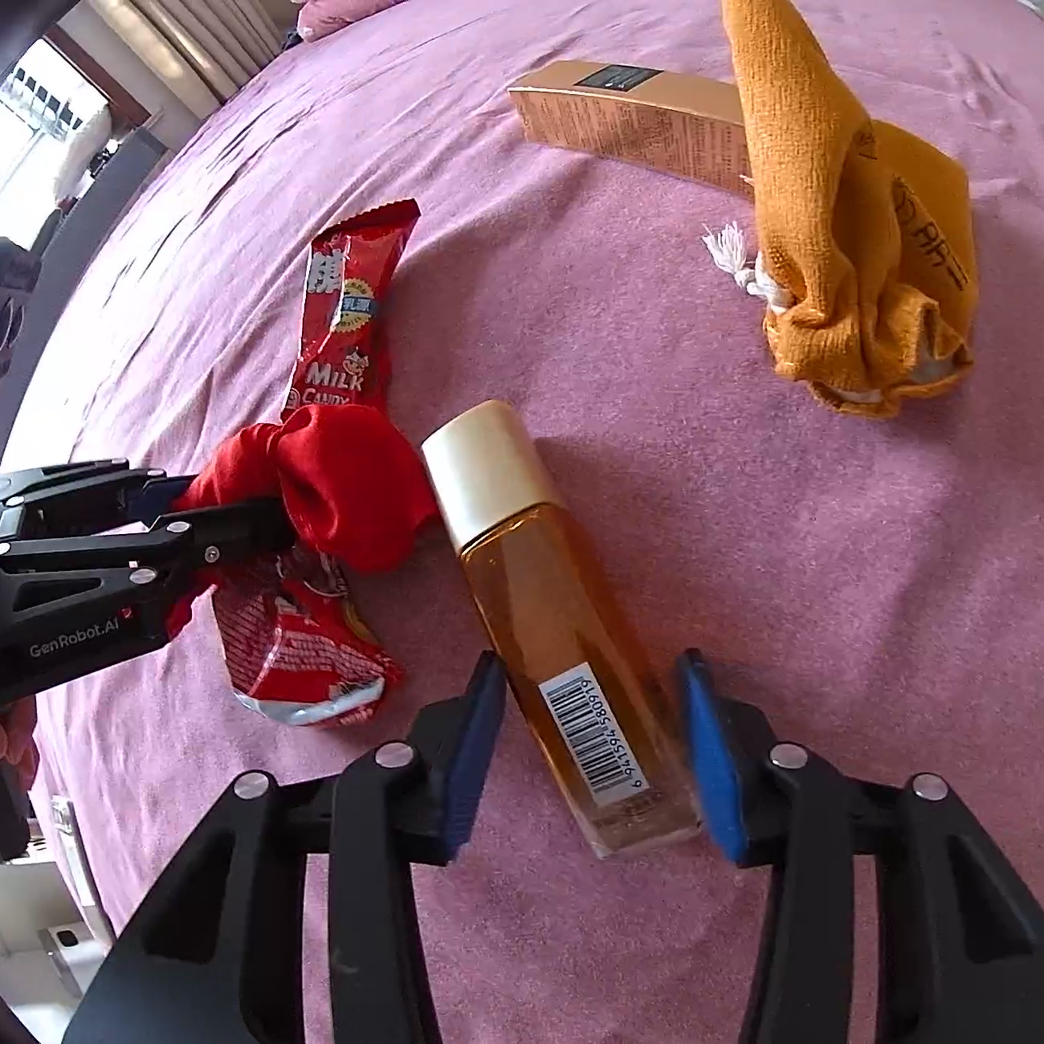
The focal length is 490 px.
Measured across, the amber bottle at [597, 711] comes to 0.030 m.
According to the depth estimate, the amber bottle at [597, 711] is 0.103 m from the camera.
